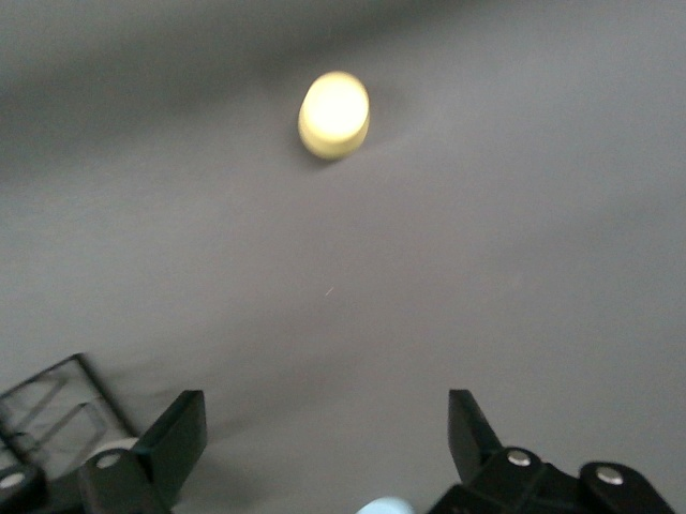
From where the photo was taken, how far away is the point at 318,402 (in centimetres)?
51.7

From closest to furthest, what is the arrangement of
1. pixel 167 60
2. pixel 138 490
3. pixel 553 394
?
pixel 138 490 → pixel 167 60 → pixel 553 394

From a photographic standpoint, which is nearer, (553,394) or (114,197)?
(114,197)

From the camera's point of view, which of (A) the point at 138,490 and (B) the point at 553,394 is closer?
(A) the point at 138,490

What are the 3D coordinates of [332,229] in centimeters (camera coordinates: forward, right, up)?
(47.9, -1.5, 3.3)

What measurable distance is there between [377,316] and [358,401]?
0.11 metres

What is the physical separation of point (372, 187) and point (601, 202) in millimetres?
278

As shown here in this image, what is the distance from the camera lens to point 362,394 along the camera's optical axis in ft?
1.70

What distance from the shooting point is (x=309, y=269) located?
485 millimetres

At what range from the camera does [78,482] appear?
9.9 cm

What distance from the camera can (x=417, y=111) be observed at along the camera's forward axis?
46.1cm

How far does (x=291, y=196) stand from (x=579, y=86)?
35.1 centimetres

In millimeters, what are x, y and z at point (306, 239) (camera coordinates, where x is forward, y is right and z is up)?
(479, -46, 22)

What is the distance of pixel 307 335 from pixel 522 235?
0.935 feet

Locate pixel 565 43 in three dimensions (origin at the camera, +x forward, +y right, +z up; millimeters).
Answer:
(458, 245, 241)

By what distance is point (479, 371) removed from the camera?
1.716ft

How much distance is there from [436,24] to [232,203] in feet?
0.98

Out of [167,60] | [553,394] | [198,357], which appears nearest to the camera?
[167,60]

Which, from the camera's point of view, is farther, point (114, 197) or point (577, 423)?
point (577, 423)

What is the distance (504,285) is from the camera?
505 millimetres

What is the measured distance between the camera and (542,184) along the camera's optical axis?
0.48m

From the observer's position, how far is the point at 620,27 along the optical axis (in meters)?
0.46

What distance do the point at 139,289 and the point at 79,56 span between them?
255 mm
